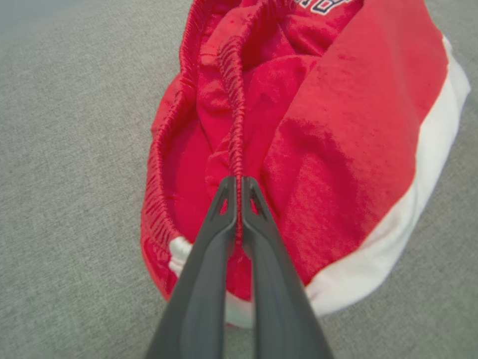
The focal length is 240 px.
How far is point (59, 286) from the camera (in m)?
0.121
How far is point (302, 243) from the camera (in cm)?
10.3
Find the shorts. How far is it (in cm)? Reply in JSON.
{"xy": [347, 124], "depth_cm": 10.6}
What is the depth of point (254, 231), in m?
0.076
